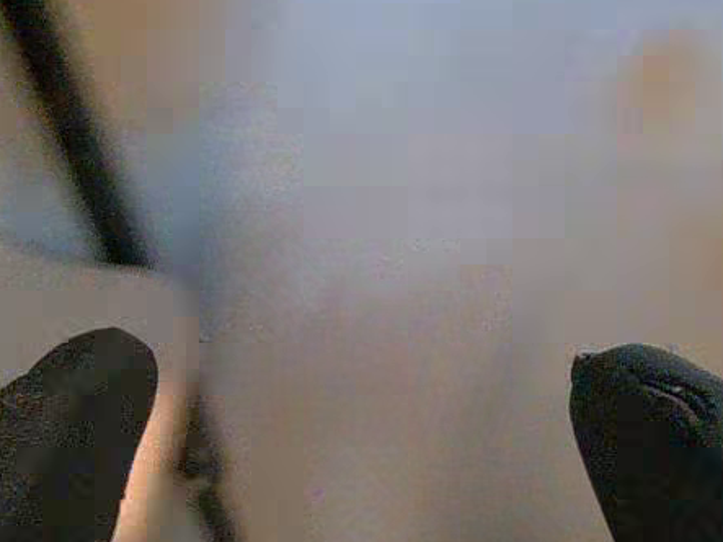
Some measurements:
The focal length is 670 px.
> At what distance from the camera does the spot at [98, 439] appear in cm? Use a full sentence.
The distance from the camera to the spot at [98, 439] comes out to 7.6 centimetres.
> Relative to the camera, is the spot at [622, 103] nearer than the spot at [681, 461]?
No.
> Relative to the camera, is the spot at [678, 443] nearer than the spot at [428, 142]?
Yes.
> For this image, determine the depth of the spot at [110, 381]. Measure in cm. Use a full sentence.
The depth of the spot at [110, 381] is 8.1 centimetres.
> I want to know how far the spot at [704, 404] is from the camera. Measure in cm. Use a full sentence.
The distance from the camera to the spot at [704, 404] comes out to 7.9 centimetres.
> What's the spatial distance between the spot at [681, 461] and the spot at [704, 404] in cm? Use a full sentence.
The distance of the spot at [681, 461] from the spot at [704, 404] is about 0.8 centimetres.
